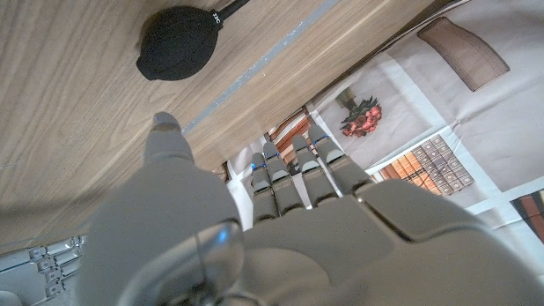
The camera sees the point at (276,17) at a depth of 26 cm.
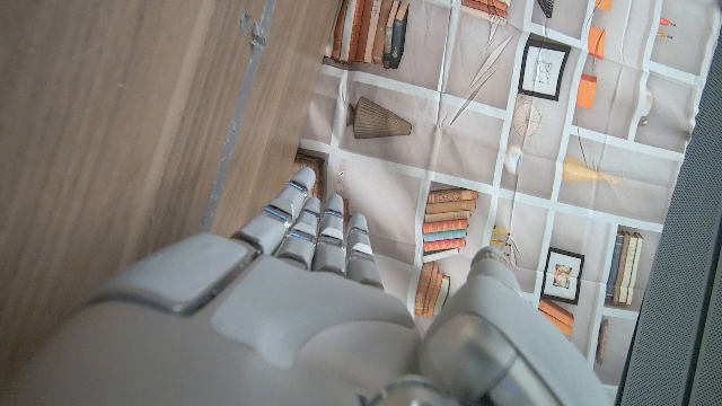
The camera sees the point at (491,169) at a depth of 53 cm.
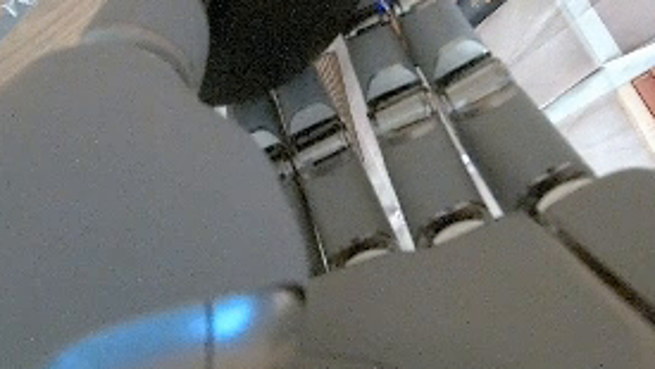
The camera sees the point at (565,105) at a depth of 45 cm.
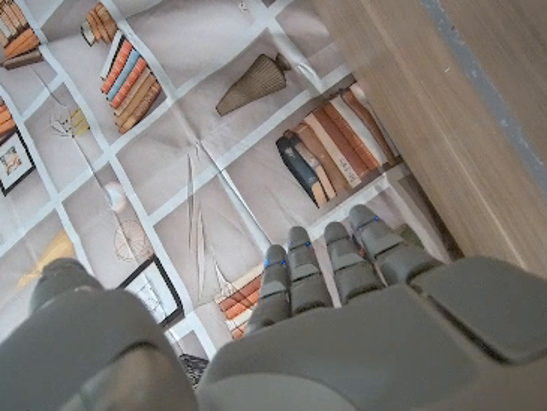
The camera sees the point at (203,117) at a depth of 56 cm.
